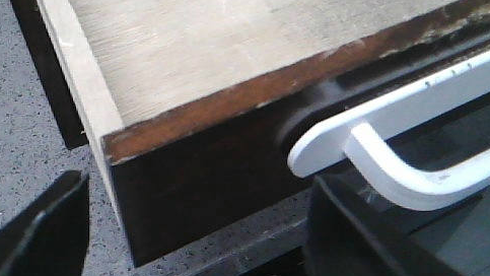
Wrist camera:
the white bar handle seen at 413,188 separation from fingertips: 2.7 in.
